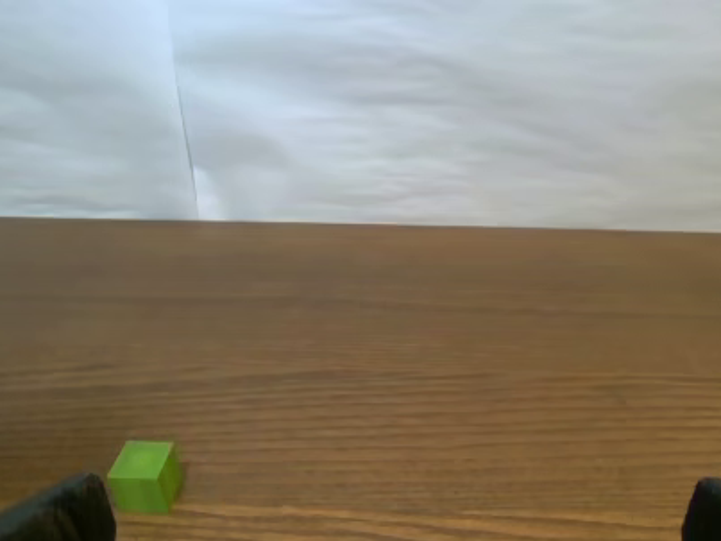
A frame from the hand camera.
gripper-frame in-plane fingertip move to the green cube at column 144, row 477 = 133 mm to the left, 137 mm down
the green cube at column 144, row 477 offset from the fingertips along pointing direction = 154 mm
